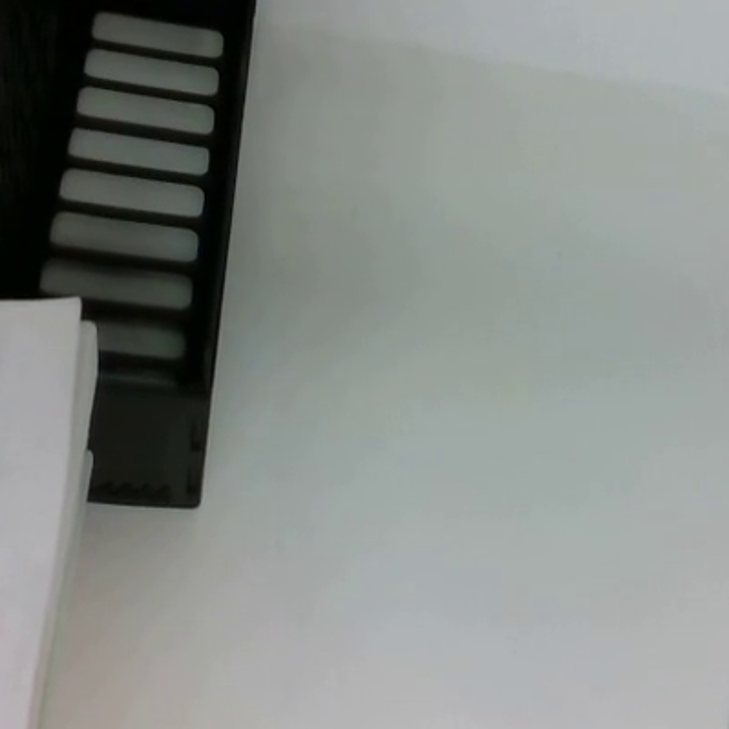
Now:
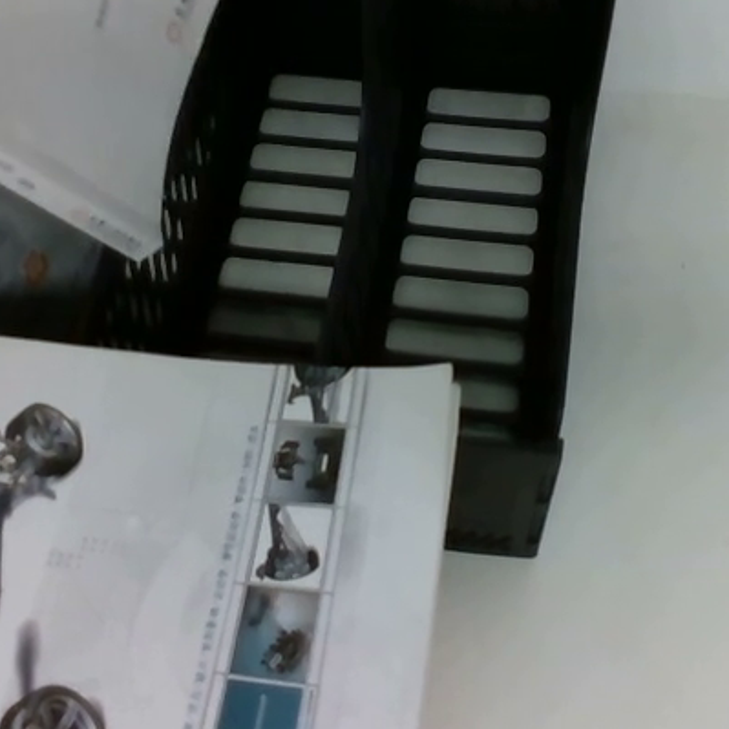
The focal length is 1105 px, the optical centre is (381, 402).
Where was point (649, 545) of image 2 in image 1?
[314, 490]
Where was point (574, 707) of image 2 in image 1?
[234, 657]
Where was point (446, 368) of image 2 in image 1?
[75, 302]
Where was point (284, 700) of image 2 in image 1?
out of view
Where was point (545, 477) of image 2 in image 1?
[197, 422]
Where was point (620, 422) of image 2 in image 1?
[288, 368]
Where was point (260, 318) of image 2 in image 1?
out of view
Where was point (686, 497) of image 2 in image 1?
[350, 442]
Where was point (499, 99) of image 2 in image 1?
[169, 30]
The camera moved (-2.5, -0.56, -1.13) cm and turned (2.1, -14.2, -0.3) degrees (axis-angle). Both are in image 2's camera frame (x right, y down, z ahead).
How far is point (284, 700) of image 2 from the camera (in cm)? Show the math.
Match in image 1: out of view, so can't triangulate
Depth by eye ≈ 29.3 cm
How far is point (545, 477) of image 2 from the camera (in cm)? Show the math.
Match in image 1: (197, 422)
Lens distortion: small
Without the rotation = (197, 422) rotated by (-2.1, 14.2, 0.3) degrees = (473, 462)
Shift in x = 473 - 545 = -72 px
Pixels from centre = 473 - 381 = 92 px
Depth = (focal length × move right - pixels from centre × move ahead) / shift = (1105 × (-2.5) - 92 × (-1.13)) / (-72) = (-2762.5 - (-103.96)) / (-72) = -2658.54 / (-72) = 36.9 cm
